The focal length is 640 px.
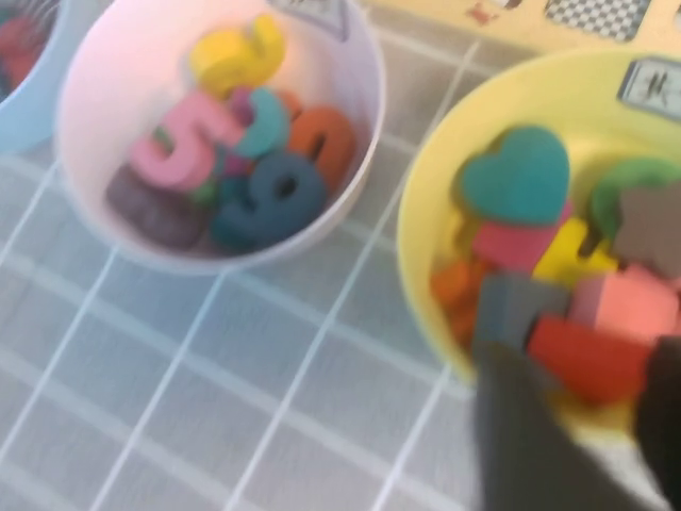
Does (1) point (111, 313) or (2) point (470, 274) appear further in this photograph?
(1) point (111, 313)

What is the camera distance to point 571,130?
9.13 inches

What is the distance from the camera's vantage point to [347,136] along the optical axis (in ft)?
0.809

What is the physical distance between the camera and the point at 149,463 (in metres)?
0.258

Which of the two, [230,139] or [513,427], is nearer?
[513,427]

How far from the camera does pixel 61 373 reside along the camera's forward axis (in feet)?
0.904

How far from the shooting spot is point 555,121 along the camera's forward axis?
22.8cm

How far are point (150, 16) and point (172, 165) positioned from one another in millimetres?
63

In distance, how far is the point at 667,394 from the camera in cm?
10.9

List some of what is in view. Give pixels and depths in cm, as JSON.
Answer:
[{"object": "red triangle", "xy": [585, 357], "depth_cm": 19.0}]

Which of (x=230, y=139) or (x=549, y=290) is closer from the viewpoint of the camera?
(x=549, y=290)

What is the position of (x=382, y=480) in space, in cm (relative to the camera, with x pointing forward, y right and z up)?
(23.6, 1.9, -8.0)

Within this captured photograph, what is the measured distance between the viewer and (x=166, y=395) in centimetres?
26.2

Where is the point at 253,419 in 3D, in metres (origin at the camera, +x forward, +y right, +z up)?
(0.252, -0.030, -0.062)

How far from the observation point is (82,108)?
249mm

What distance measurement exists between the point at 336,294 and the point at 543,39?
0.413ft

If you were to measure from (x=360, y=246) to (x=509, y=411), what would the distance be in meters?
0.171

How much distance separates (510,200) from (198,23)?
0.143 meters
